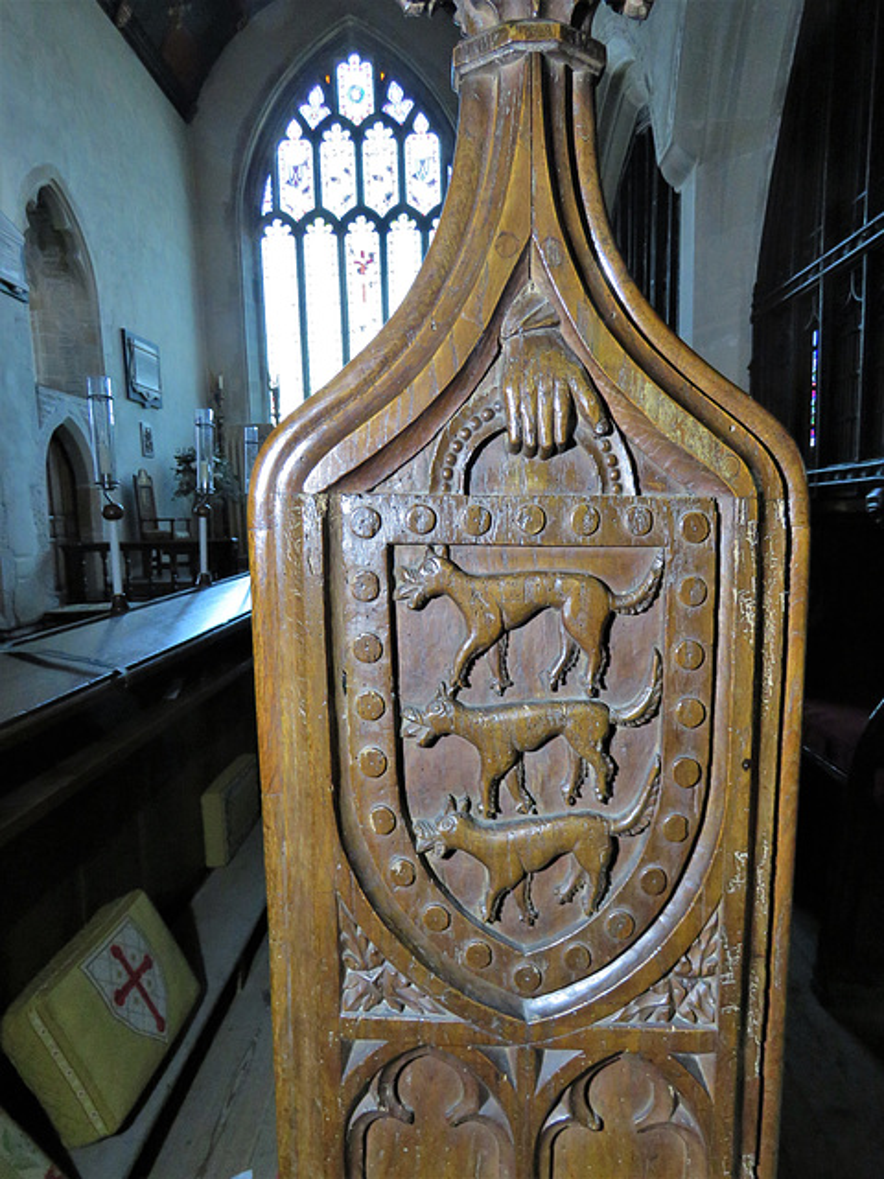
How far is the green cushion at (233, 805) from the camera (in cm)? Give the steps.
Edge pixels: (253, 754), (208, 868)
Physical size: about 33.5 cm
Size in pixels = sqrt((253 - 208)^2 + (868 - 754)^2) = 123 px
Focal length: about 710 px
Distance = focal length * physical size / size in pixels = 710 * 33.5 / 123 = 193.4 cm
